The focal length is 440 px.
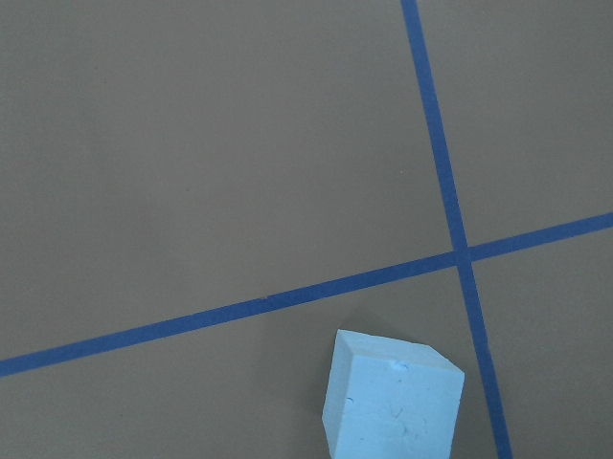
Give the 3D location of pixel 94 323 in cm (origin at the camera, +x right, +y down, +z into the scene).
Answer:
(-13.3, 5.8, 27.9)

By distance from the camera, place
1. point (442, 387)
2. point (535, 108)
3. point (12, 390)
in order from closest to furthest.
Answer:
point (442, 387) → point (12, 390) → point (535, 108)

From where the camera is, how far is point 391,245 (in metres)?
0.294

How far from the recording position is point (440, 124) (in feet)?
0.965

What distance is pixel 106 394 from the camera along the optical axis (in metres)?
0.281

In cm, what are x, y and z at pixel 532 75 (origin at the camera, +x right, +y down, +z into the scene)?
(15.2, -10.5, 29.8)

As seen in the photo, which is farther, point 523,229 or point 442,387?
point 523,229

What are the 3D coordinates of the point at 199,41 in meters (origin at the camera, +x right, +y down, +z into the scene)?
(-0.067, -0.119, 0.279)

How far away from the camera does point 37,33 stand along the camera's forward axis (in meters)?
0.270

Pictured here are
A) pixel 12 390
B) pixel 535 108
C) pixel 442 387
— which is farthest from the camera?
pixel 535 108

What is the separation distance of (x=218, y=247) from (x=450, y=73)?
0.190 metres

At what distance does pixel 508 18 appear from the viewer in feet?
0.969

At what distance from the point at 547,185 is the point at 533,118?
0.154 feet

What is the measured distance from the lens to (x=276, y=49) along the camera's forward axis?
0.929 ft

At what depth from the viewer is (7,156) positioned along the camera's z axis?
27.1cm

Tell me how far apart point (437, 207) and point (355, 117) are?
8.0 centimetres

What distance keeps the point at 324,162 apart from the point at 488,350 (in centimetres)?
16.9

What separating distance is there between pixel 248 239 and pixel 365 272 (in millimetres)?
79

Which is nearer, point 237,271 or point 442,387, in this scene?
point 442,387

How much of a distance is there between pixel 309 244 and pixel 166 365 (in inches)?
4.73

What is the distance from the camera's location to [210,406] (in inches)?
11.30

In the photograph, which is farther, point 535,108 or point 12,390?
point 535,108

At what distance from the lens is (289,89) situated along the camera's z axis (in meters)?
0.285
